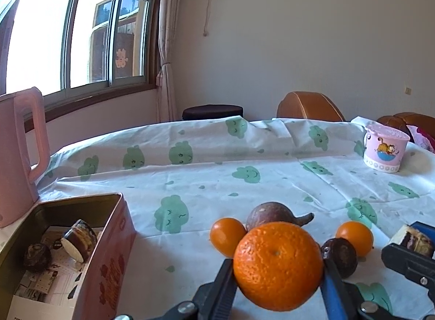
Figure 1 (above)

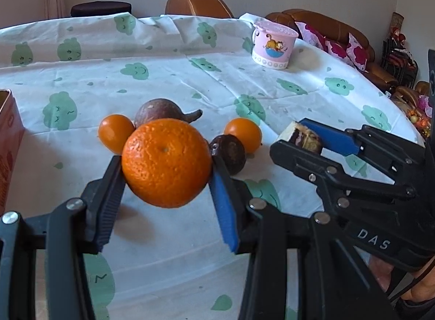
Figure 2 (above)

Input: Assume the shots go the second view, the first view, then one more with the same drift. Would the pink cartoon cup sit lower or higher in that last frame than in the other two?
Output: Lower
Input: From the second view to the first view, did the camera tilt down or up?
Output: Up
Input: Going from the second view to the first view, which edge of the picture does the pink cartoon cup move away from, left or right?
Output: Left
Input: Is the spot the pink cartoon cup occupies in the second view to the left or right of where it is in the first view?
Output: Left
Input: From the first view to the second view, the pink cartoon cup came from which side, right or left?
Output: Right
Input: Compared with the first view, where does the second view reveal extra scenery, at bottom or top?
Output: Bottom
